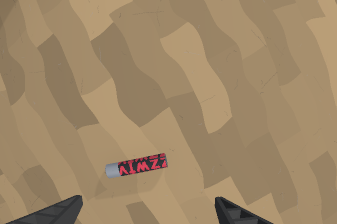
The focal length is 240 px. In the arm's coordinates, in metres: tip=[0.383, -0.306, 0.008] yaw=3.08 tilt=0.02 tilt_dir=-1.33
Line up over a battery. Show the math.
Battery: at (136, 165)
Where the gripper would land: (152, 174)
Error right in the picture ≈ -0.011 m
Error up in the picture ≈ 0.011 m
Picture right, in the arm's axes = (cos(yaw), sin(yaw)) = (cos(3.08), sin(3.08)) = (-0.998, 0.062)
Picture up, in the arm's axes = (-sin(yaw), cos(yaw)) = (-0.062, -0.998)
Move = error right * picture right + error up * picture up = -0.011 * (-0.998, 0.062) + 0.011 * (-0.062, -0.998) = (0.010, -0.012) m
Goal = tip + move = (0.383, -0.306) + (0.010, -0.012) = (0.393, -0.318) m
Distance to move = sqrt(0.010^2 + (-0.012)^2) = 0.016 m
Lined up before the move (within 0.02 m)? 0.016 < 0.02, so yes
